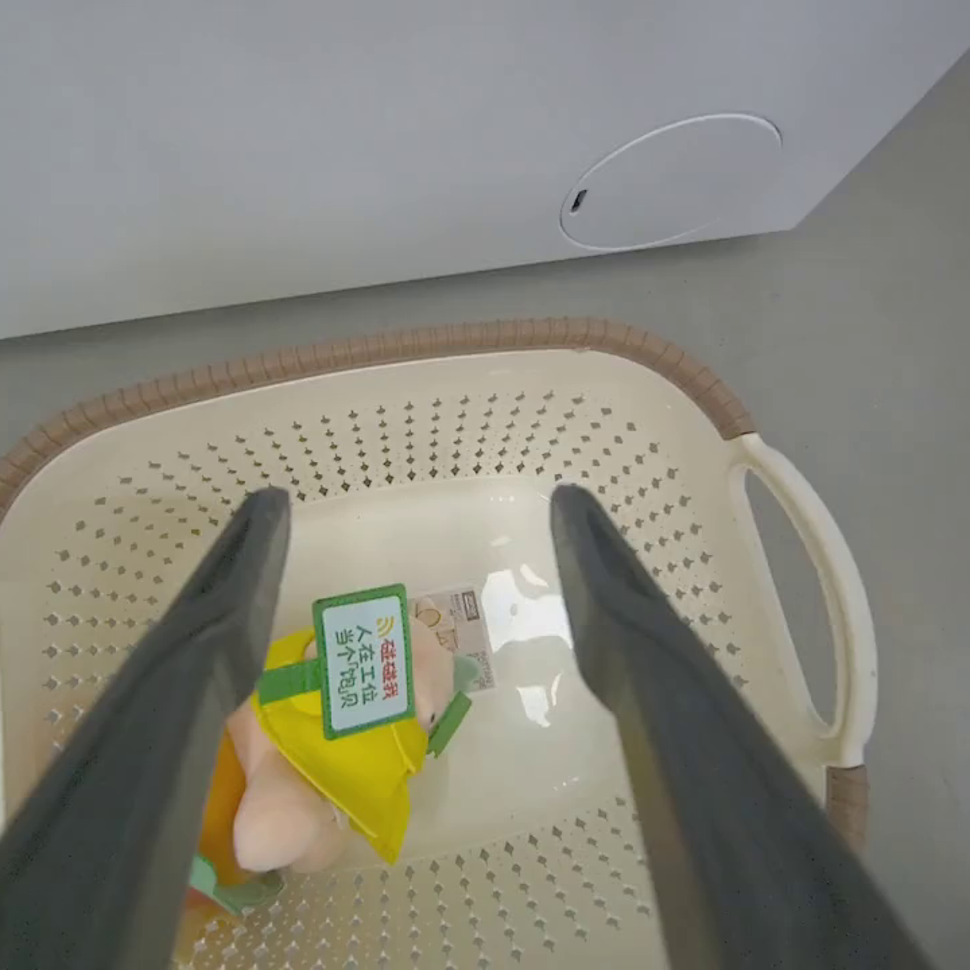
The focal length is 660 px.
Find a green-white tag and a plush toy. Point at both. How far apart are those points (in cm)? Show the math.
Green-white tag: pixel (359, 617), depth ≈ 24.3 cm
Plush toy: pixel (328, 792), depth ≈ 24.6 cm
Difference across the image ≈ 6.7 cm
Depth difference = 24.6 - 24.3 = 0.3 cm
Straight-line distance = √(difference across the image² + depth difference²) = √(6.7² + 0.3²) = 6.7 cm
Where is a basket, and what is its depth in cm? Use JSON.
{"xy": [418, 429], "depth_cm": 30.5}
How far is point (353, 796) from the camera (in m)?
0.251
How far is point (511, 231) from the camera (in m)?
0.361
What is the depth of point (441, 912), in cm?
29.5
